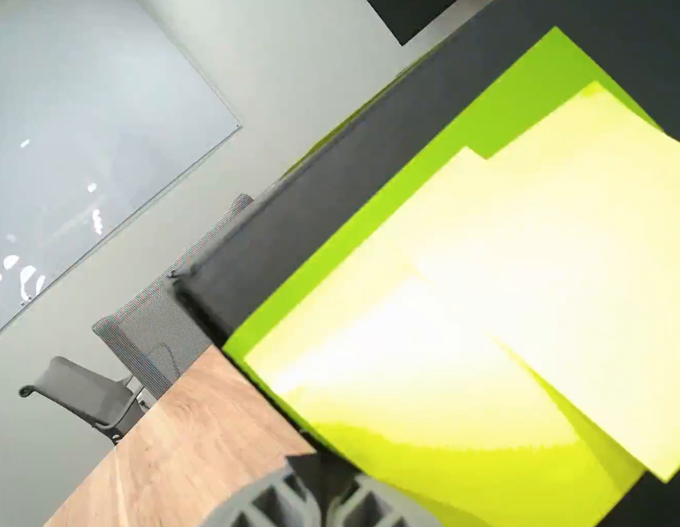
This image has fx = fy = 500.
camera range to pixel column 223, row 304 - 13.5 cm
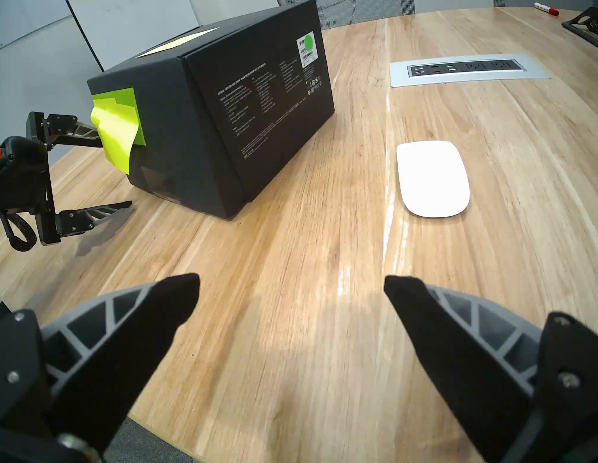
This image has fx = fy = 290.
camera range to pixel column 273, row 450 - 15.1 cm
